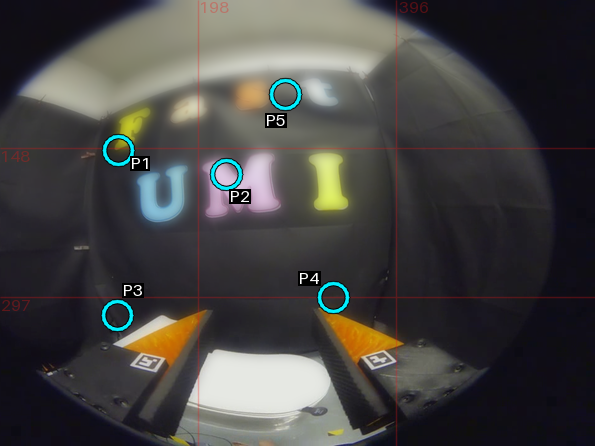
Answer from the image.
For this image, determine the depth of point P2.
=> 857 millimetres
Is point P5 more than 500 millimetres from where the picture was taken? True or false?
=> true
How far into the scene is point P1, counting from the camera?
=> 827 millimetres
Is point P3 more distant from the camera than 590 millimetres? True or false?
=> true
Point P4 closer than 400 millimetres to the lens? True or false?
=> false
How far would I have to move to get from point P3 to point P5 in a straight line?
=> 1851 millimetres
